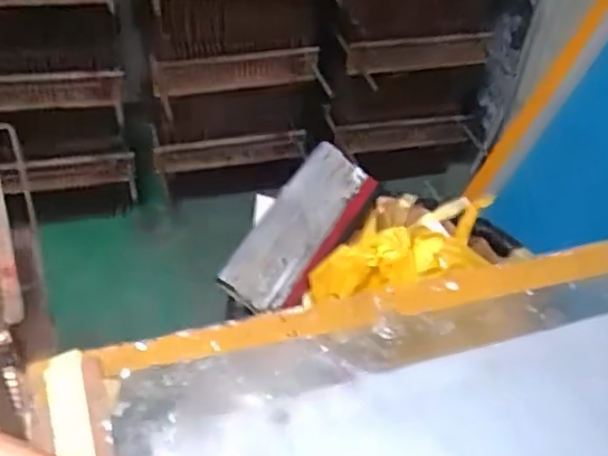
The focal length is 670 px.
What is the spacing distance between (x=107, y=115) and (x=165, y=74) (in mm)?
175

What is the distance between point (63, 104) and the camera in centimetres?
158.1

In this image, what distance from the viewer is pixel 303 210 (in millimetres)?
1075

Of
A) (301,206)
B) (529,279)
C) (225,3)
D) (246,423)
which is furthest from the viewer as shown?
(225,3)

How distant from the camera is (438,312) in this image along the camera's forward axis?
578 millimetres

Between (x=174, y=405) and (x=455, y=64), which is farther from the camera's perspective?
(x=455, y=64)

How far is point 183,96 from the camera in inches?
68.12

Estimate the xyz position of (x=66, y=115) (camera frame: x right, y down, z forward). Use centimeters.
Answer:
(-57.2, -27.1, 162.3)

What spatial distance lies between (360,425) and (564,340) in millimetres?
199

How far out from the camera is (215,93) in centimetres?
173.7

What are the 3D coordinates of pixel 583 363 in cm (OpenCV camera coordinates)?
(23.1, 11.2, 55.7)

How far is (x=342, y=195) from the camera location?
3.694 ft

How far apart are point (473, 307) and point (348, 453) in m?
0.177

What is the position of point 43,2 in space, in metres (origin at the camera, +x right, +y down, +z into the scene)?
(-0.543, -0.469, 1.403)

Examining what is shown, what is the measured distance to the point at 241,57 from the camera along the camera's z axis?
170.2 centimetres

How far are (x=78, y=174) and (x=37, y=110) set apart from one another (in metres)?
0.218

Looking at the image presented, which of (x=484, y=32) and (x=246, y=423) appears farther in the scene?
(x=484, y=32)

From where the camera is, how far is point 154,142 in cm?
180.2

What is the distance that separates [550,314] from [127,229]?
4.753 feet

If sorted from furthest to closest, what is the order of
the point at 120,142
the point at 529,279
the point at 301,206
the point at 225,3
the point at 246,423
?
the point at 120,142, the point at 225,3, the point at 301,206, the point at 529,279, the point at 246,423

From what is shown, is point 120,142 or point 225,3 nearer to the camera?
point 225,3

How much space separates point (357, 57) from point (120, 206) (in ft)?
2.514

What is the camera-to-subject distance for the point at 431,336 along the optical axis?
0.562 meters
